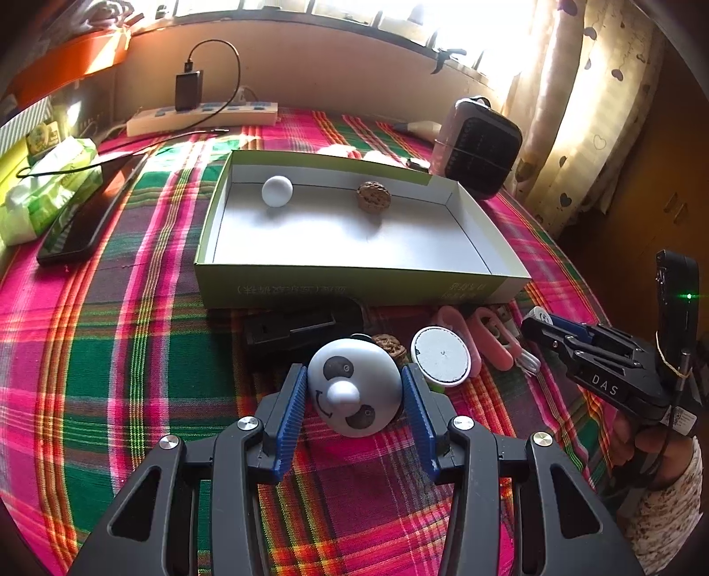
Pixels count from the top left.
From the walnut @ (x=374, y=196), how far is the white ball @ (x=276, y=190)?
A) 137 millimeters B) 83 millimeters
B) 83 millimeters
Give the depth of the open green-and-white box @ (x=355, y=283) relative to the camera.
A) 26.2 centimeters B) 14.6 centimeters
B) 14.6 centimeters
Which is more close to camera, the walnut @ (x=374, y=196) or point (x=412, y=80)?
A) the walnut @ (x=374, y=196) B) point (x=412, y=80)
A) the walnut @ (x=374, y=196)
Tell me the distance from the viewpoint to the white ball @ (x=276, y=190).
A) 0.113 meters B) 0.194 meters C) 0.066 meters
B) 0.194 meters
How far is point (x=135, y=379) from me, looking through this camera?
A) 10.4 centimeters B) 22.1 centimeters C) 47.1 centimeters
A) 10.4 centimeters
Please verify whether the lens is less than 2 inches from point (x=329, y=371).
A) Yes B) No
B) No
